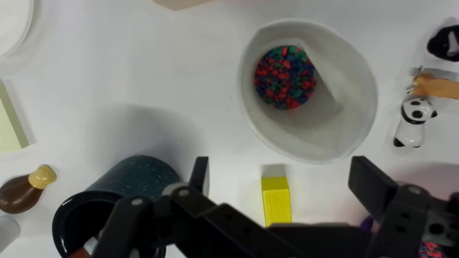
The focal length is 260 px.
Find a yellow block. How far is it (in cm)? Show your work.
Position in the image: (277, 204)
Edges: (263, 202), (289, 199)
Span in the image = sqrt((289 - 263)**2 + (202 - 199)**2) = 26 px
Real span ~ 2.8 cm
Distance from the camera = focal length * real span / span in the image = 260 * 2.8 / 26 = 28.0 cm
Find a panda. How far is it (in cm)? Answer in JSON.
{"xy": [412, 122], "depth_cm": 25.3}
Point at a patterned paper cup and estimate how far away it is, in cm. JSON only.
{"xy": [353, 93], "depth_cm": 19.2}
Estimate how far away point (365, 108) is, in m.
0.177
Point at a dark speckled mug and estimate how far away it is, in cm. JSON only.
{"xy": [140, 175], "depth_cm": 26.3}
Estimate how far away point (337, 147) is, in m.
0.180
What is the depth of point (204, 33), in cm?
25.8
